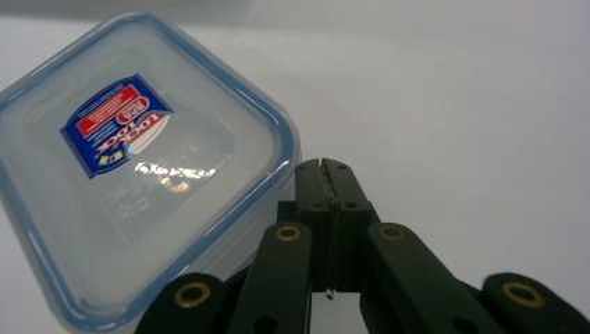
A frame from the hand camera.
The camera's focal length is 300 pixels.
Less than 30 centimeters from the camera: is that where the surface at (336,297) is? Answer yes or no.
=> Yes
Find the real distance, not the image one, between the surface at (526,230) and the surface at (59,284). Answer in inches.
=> I'd say 8 inches.
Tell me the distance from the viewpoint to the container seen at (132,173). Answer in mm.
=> About 167 millimeters.
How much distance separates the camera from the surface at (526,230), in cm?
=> I'd say 13 centimeters.
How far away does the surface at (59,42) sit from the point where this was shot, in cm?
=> I'd say 23 centimeters.
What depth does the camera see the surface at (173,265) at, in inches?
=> 5 inches, roughly.
